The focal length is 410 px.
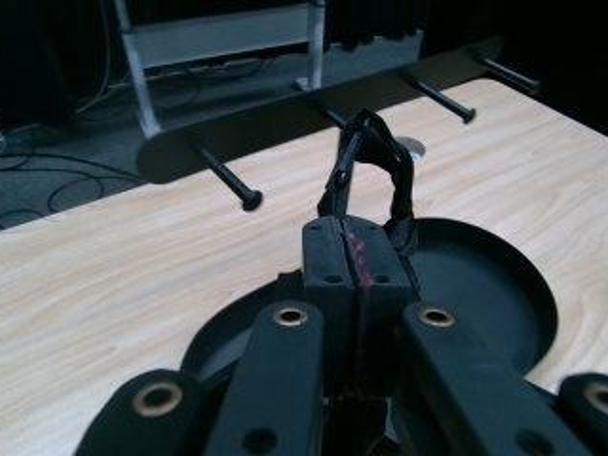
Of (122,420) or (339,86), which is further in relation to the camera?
(339,86)

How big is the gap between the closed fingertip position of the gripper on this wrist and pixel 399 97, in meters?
0.148

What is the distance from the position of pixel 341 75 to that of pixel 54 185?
135.4cm

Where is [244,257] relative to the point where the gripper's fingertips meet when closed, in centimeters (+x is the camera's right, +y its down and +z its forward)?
(-6.2, 1.9, 26.0)

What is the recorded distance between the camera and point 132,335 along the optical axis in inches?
12.36

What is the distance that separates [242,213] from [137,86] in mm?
1244

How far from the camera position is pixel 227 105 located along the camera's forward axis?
174.6 cm

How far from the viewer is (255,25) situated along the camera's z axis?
1.558 m

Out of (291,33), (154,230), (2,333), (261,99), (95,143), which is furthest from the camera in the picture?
(261,99)

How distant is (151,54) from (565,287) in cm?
146.6

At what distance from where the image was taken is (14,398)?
10.92 inches

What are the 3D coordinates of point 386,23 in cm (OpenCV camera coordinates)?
(44.9, -111.2, 224.3)

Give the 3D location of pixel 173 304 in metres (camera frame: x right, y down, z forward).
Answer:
(-0.106, 0.063, 0.335)

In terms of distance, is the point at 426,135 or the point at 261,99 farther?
the point at 261,99

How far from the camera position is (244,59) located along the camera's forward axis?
1.996m

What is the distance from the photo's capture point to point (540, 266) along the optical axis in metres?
0.379

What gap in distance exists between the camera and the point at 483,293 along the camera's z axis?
13.90 inches

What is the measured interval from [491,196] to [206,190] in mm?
305

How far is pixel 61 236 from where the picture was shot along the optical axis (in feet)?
1.250

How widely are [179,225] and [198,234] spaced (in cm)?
2.4

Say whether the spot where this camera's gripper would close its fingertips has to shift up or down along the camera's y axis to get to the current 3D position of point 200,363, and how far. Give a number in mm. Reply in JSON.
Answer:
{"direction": "down", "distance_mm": 90}

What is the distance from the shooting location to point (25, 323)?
12.46 inches

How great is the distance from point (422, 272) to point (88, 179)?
51.81 inches

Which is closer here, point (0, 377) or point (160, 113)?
point (0, 377)

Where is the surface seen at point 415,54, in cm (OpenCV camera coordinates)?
(60.0, -94.0, 223.1)

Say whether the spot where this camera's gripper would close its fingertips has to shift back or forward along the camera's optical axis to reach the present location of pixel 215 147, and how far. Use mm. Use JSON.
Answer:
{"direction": "forward", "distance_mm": 58}

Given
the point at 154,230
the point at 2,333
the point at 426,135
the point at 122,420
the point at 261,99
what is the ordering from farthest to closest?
the point at 261,99 → the point at 426,135 → the point at 154,230 → the point at 2,333 → the point at 122,420
